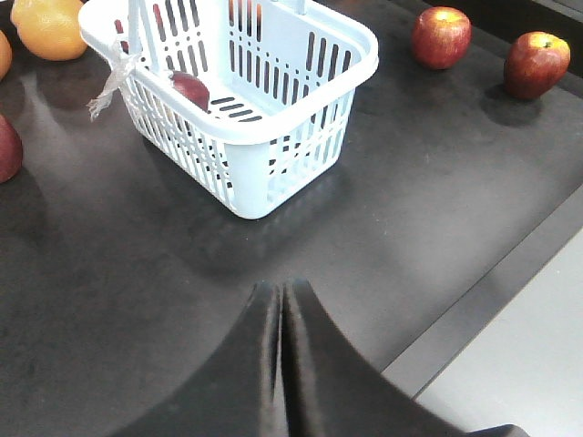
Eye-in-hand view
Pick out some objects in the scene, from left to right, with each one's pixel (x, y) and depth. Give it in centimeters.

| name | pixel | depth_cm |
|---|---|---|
| orange fruit | [50, 29] | 59.2 |
| red apple | [190, 86] | 51.5 |
| white plastic basket | [281, 76] | 53.1 |
| red apple | [441, 35] | 59.6 |
| red apple | [536, 61] | 54.9 |

